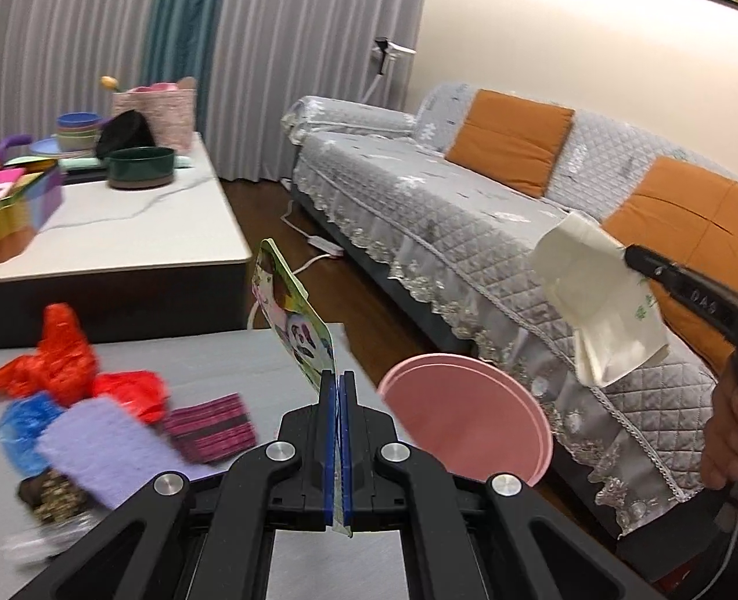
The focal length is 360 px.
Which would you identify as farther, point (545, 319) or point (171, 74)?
point (171, 74)

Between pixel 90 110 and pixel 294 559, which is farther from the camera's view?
pixel 90 110

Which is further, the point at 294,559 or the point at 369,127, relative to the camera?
the point at 369,127

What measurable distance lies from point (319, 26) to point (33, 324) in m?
2.267

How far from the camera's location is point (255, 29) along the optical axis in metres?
1.573

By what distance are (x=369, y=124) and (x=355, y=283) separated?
0.989 m

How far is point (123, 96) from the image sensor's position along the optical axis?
600 mm

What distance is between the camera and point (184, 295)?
36.1cm

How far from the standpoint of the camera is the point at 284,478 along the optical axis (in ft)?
0.237

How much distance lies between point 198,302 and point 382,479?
36.1cm

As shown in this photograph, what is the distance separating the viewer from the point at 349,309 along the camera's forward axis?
110.1 centimetres

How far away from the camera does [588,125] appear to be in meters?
1.072

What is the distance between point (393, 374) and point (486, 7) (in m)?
2.072

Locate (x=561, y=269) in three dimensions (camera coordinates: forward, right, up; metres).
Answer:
(0.274, 0.165, 0.025)

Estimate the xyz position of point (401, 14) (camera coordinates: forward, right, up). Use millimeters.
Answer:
(1886, 274, 1965)

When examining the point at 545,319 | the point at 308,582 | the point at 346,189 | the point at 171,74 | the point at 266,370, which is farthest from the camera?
the point at 171,74

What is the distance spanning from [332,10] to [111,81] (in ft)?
5.773

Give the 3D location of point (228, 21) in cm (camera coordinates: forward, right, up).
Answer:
(146.1, -76.4, 159.6)

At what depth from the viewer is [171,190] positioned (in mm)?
536

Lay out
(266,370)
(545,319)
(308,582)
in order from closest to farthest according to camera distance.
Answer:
(308,582)
(266,370)
(545,319)

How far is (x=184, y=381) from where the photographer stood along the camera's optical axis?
33.1cm

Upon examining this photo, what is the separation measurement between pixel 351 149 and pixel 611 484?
1.300m

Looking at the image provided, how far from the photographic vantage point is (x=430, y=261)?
89.7 centimetres
